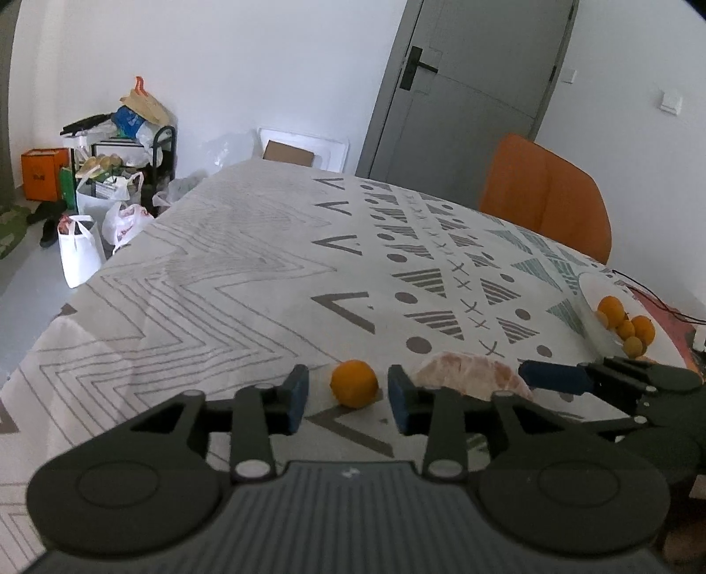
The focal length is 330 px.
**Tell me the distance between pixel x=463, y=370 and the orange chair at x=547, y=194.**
79 centimetres.

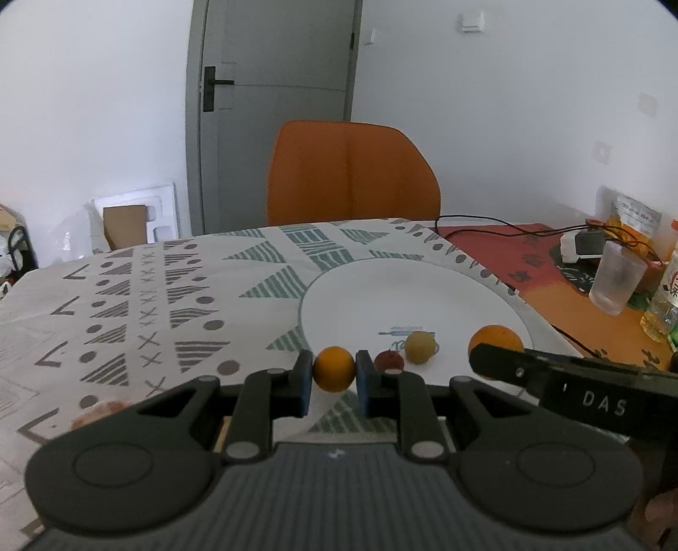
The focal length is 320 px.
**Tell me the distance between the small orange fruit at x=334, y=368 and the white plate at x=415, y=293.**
21 centimetres.

